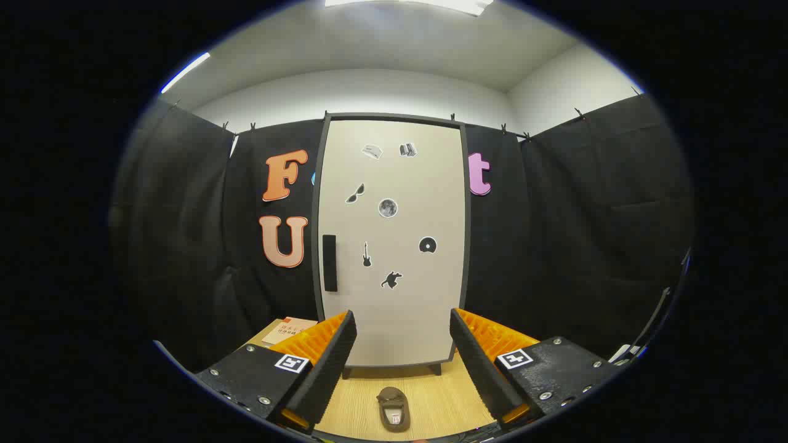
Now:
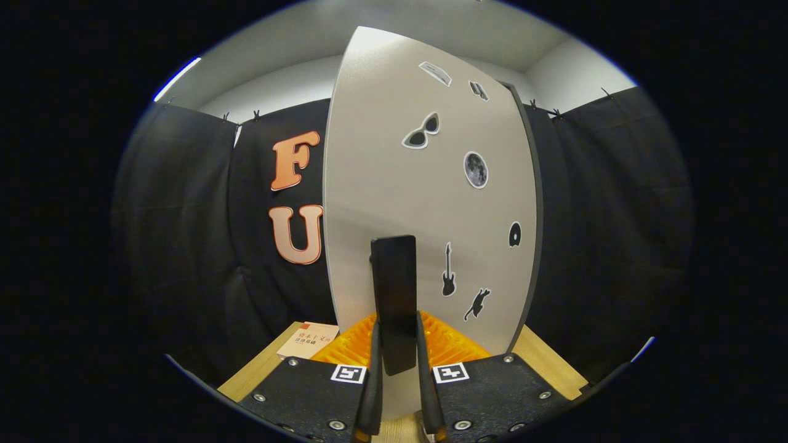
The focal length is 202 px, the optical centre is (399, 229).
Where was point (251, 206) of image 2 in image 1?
[243, 212]
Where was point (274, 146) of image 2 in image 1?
[267, 161]
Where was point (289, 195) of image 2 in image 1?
[278, 206]
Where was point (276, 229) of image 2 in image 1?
[264, 235]
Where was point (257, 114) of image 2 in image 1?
[253, 127]
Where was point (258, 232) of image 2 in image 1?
[248, 237]
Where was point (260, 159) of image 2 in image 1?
[253, 170]
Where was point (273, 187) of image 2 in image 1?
[264, 198]
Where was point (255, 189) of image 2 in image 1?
[248, 198]
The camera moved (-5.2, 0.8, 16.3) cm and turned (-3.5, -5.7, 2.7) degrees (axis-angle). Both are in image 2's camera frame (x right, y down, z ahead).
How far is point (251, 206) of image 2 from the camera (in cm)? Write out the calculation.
Same point in image 1: (243, 212)
Lens distortion: too large to triangulate
Estimated depth ≈ 79.3 cm
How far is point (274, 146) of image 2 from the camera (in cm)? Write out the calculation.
Same point in image 1: (267, 161)
Lens distortion: too large to triangulate
Estimated depth ≈ 77.8 cm
